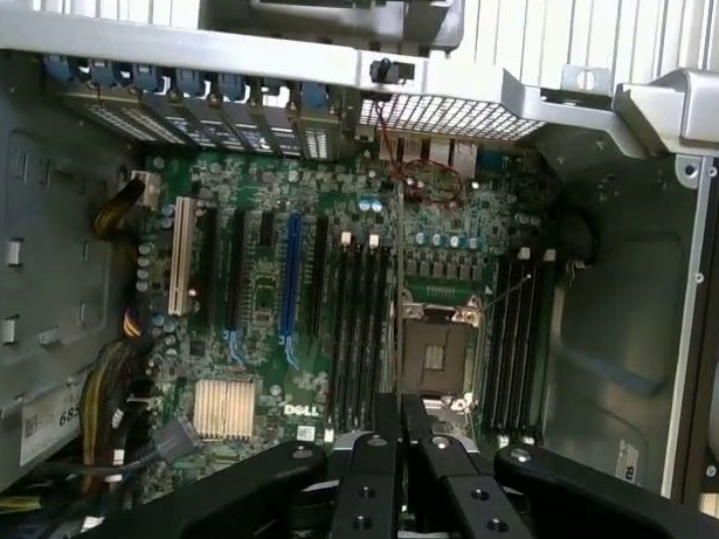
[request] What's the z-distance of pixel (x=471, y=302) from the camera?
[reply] 36 cm
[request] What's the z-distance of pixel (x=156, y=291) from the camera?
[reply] 35 cm
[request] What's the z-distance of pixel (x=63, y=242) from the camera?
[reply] 26 cm
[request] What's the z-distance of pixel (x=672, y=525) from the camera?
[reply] 7 cm
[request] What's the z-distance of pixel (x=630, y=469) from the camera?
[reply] 26 cm
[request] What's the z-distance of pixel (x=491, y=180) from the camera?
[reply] 36 cm
